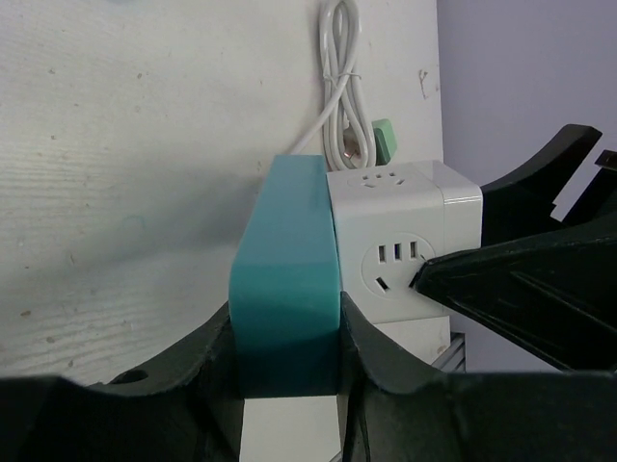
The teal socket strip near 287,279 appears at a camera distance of 10.4 cm.
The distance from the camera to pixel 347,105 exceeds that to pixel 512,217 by 15.3 cm.
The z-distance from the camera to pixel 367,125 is 35.8 cm.
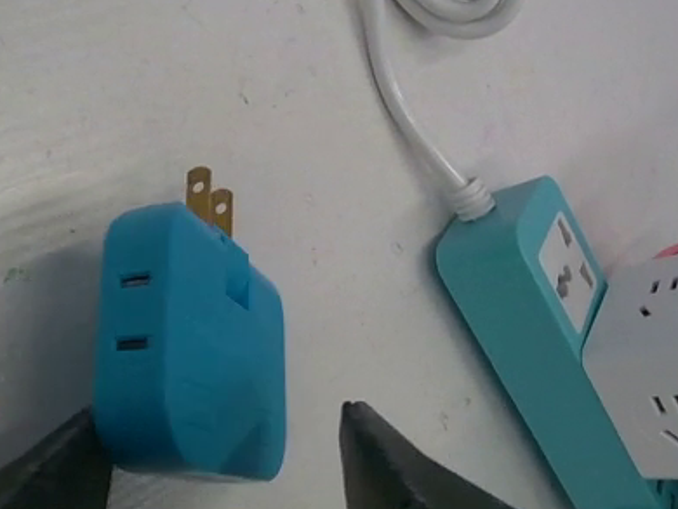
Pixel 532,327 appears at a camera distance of 23.6 cm.
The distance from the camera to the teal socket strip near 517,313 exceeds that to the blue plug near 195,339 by 10.6 cm.
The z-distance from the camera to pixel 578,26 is 34.2 cm.
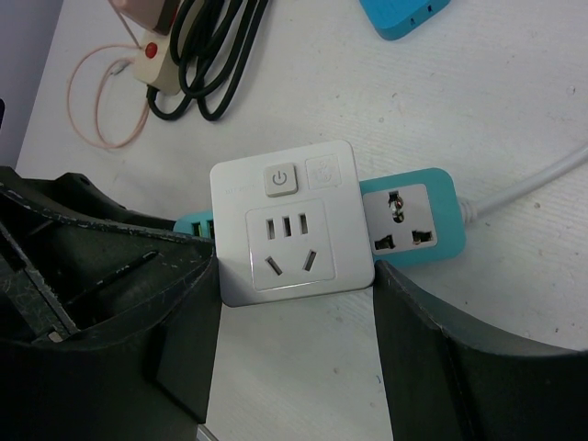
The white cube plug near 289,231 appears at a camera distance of 13.7 cm.
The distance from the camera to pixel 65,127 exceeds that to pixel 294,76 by 18.9 cm.
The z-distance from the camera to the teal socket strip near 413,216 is 17.0 cm.
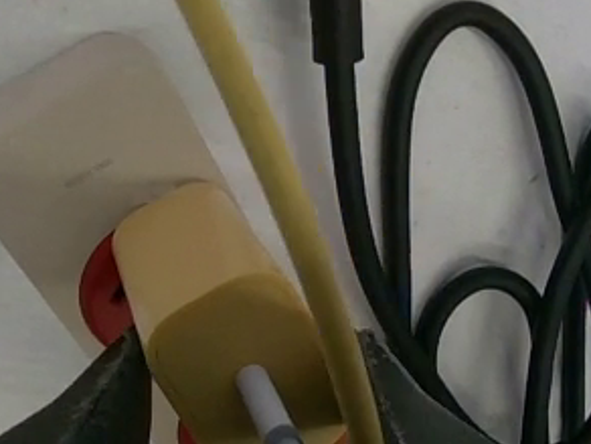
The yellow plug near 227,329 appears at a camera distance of 13.0 cm.
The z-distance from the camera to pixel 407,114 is 20.3 cm.
